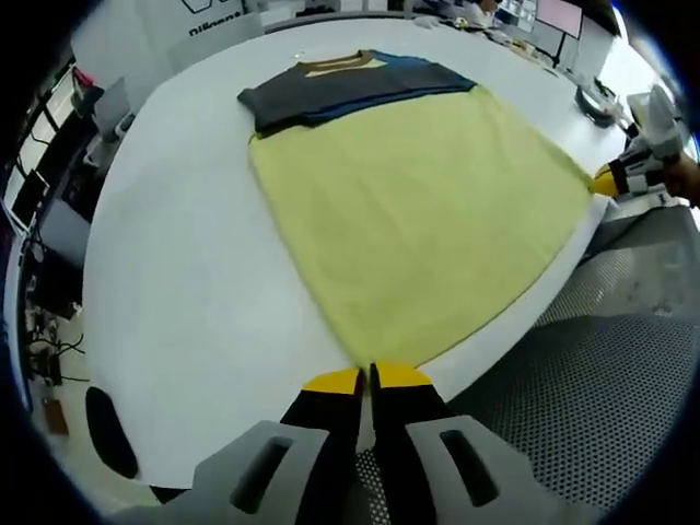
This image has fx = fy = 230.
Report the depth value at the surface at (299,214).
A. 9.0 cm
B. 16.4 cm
B. 16.4 cm
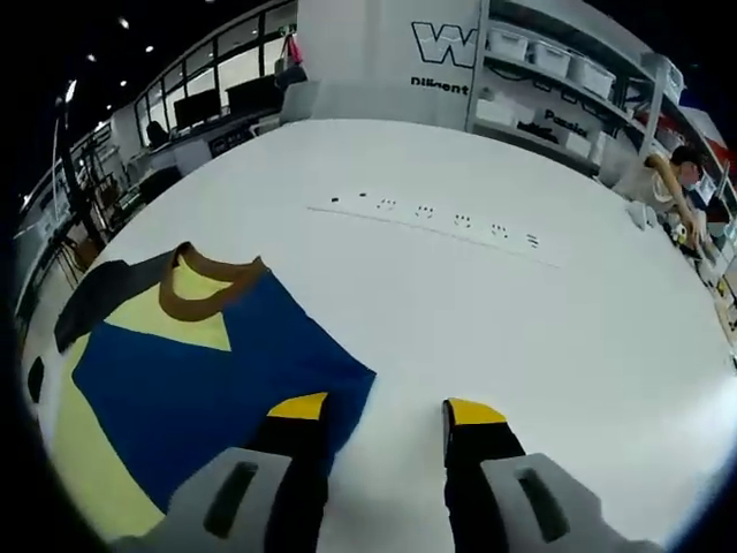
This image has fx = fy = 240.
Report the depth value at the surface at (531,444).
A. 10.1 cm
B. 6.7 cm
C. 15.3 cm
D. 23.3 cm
A. 10.1 cm
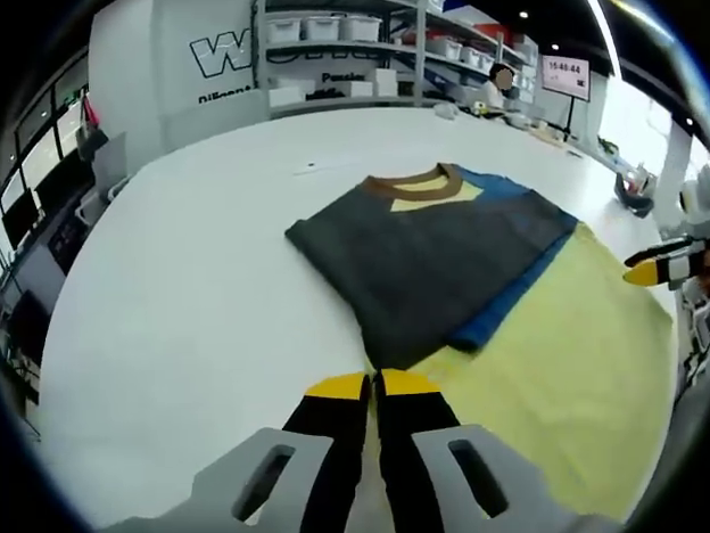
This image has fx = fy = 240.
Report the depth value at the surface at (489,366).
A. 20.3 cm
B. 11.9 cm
B. 11.9 cm
